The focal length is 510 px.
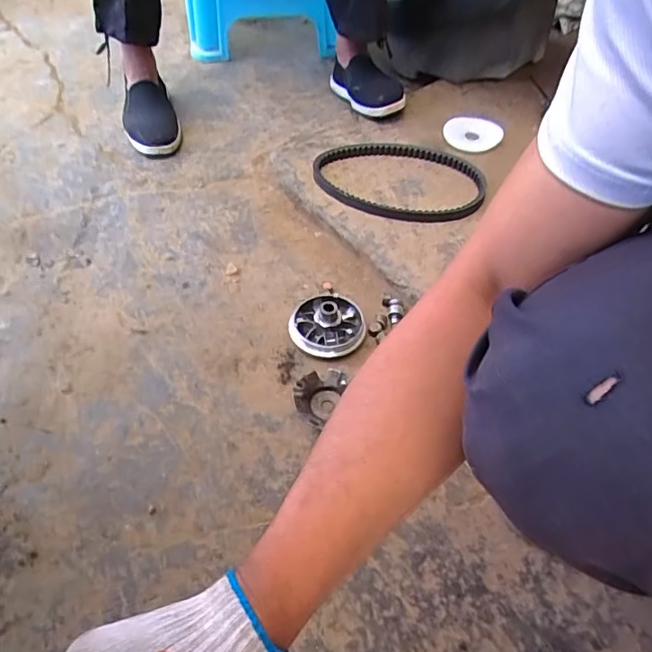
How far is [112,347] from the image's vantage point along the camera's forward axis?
68.8 centimetres

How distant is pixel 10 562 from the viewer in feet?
1.65

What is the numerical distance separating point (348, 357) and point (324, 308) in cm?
7.5

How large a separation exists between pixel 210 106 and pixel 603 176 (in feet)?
3.31

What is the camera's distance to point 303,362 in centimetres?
67.5

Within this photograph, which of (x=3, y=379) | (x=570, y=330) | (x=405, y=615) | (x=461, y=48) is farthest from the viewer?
(x=461, y=48)

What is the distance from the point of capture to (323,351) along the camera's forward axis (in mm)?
671

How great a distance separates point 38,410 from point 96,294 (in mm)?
201

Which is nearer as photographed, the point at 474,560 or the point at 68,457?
the point at 474,560

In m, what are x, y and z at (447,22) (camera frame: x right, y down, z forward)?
(0.235, -0.588, 0.977)

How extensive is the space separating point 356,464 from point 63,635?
0.39 meters

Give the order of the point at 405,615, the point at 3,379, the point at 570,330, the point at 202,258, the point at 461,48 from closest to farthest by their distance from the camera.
the point at 570,330 → the point at 405,615 → the point at 3,379 → the point at 202,258 → the point at 461,48

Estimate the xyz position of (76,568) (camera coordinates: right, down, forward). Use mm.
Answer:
(-250, 243, 507)

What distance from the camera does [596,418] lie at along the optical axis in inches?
7.04

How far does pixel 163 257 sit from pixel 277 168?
26.7 cm

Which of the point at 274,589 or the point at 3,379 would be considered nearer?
the point at 274,589

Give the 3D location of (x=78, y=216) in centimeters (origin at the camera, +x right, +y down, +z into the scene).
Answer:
(-42.1, -18.6, 86.0)

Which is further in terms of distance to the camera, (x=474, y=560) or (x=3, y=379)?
(x=3, y=379)

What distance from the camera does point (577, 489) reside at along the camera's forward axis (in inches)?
7.21

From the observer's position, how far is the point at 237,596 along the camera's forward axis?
0.26 m

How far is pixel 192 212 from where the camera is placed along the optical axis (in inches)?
34.59

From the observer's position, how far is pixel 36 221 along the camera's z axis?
0.86 metres

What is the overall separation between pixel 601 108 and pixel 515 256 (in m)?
0.09
